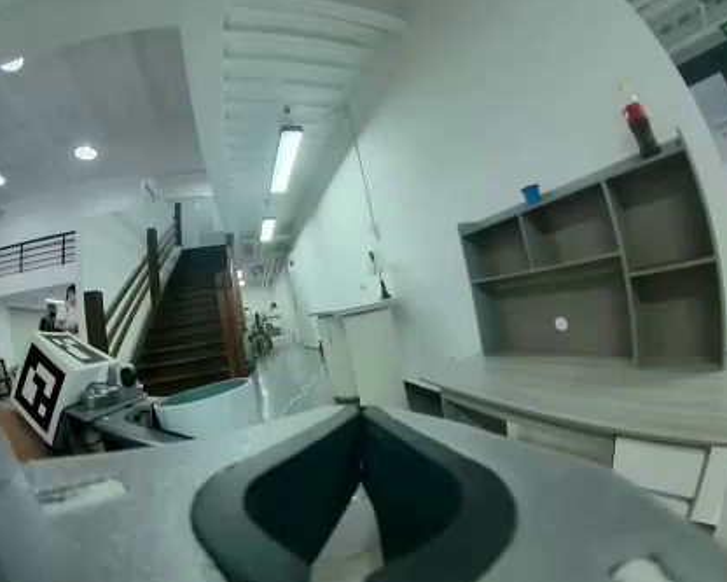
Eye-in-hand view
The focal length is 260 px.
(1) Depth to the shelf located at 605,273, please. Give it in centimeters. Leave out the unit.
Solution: 69.2
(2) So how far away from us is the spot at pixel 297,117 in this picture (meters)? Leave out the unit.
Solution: 2.236
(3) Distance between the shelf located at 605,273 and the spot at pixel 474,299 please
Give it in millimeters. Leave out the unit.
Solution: 532
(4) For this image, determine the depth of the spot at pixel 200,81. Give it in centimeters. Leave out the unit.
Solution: 131.3
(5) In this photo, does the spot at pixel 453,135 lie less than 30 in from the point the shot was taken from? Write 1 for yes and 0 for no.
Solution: 0
